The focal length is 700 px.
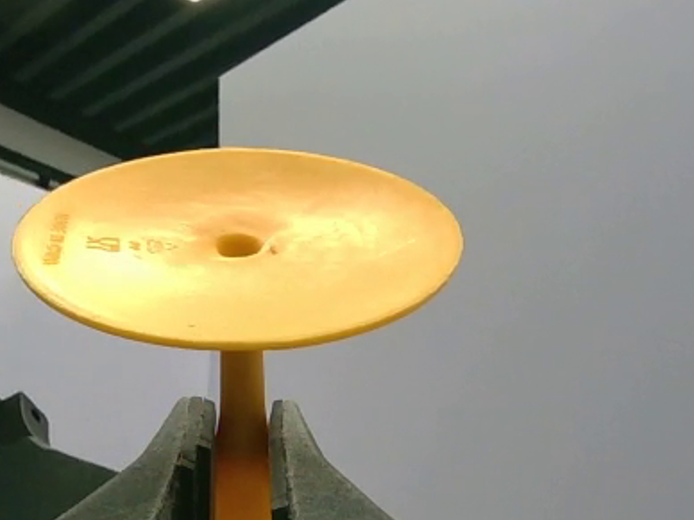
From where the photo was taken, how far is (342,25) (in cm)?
90.9

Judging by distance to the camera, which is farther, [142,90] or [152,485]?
[142,90]

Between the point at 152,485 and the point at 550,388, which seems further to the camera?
the point at 550,388

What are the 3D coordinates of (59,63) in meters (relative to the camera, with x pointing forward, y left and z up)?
(2.483, 1.029, 0.707)

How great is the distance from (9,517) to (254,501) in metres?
0.17

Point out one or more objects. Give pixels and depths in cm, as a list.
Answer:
- stem [238,499]: 11.1 cm

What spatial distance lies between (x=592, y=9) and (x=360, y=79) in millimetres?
272

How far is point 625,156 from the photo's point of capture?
2.079ft

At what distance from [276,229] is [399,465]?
61.1 centimetres

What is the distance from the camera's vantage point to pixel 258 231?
130mm

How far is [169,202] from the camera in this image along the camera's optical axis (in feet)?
0.44

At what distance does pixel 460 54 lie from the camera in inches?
30.47

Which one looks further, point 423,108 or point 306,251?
point 423,108

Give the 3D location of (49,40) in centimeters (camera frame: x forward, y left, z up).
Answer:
(235.2, 101.1, 74.8)

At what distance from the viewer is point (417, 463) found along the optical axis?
68.7cm

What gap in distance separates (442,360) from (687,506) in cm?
24.4

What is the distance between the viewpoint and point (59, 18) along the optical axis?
2258 mm

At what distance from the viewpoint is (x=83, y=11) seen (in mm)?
2225
